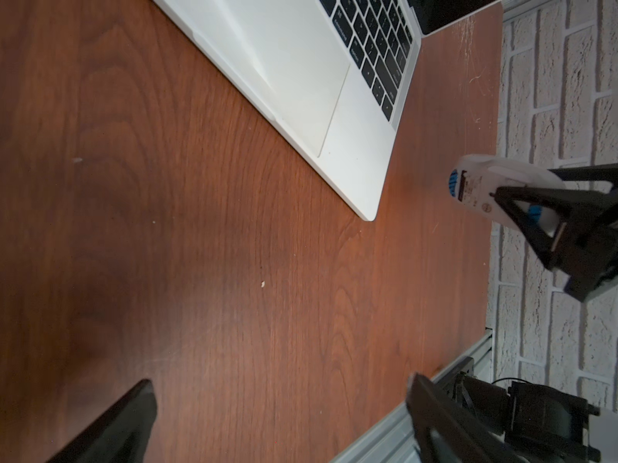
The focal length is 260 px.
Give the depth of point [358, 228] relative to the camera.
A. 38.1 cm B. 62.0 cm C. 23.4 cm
C. 23.4 cm

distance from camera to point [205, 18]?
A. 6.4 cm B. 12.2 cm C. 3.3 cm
B. 12.2 cm

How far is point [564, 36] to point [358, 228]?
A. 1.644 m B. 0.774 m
B. 0.774 m

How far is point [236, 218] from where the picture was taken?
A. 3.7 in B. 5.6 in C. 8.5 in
B. 5.6 in

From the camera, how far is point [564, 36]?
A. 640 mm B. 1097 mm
A. 640 mm

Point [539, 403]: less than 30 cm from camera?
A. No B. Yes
A. No

